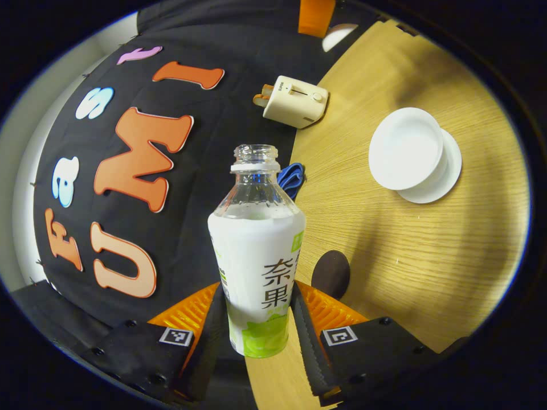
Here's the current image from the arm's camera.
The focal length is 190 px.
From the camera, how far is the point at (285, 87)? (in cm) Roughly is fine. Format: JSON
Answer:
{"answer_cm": 39}
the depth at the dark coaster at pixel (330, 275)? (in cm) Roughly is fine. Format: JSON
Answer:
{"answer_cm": 24}
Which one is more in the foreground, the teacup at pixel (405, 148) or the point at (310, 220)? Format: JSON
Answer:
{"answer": "teacup at pixel (405, 148)"}
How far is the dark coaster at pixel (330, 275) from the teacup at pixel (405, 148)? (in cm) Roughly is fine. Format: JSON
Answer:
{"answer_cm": 21}
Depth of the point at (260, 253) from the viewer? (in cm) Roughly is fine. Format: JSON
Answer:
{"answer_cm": 8}
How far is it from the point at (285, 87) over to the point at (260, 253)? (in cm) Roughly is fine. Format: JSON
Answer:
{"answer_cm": 49}
